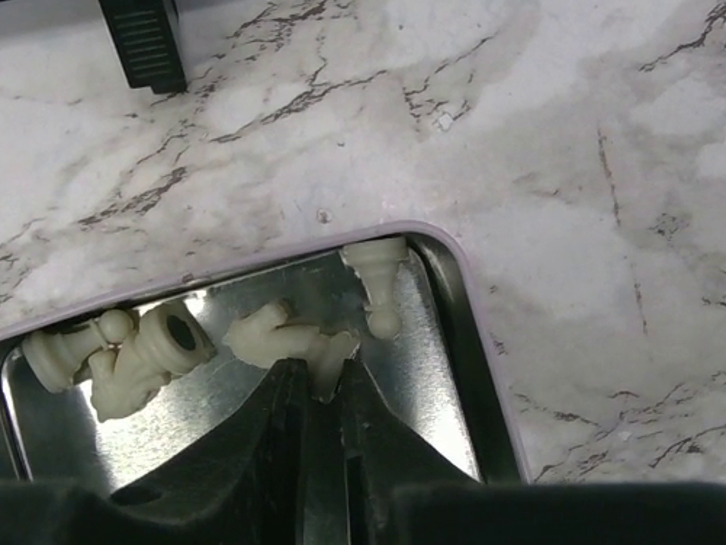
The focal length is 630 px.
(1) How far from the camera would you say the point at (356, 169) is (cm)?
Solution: 16.4 centimetres
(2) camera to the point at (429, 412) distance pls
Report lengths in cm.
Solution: 16.4 centimetres
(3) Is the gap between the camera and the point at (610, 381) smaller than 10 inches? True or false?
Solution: true
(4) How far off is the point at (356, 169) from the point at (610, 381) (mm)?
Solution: 87 millimetres
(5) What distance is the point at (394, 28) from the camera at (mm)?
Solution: 165 millimetres
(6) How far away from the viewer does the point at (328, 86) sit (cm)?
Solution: 16.4 centimetres
